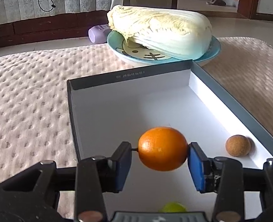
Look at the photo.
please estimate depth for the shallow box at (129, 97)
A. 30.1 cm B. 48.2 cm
A
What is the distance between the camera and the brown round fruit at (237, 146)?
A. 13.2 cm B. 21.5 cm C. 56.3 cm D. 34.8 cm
B
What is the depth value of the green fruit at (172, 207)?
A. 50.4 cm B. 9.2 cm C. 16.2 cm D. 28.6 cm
C
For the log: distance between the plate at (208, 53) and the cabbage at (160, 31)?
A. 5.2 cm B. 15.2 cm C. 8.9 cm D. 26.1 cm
C
